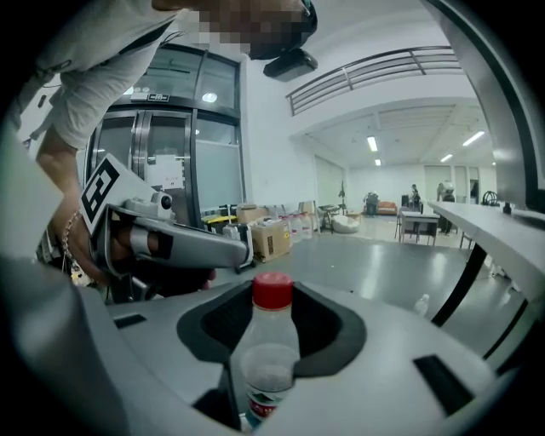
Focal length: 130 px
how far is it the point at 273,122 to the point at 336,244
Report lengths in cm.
295.6 cm
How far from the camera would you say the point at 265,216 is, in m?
2.005 m
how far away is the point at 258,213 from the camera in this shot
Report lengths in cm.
204.8 cm
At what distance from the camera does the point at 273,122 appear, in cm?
255.9 cm
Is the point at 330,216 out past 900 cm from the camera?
No
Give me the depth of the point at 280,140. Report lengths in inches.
108.0 in
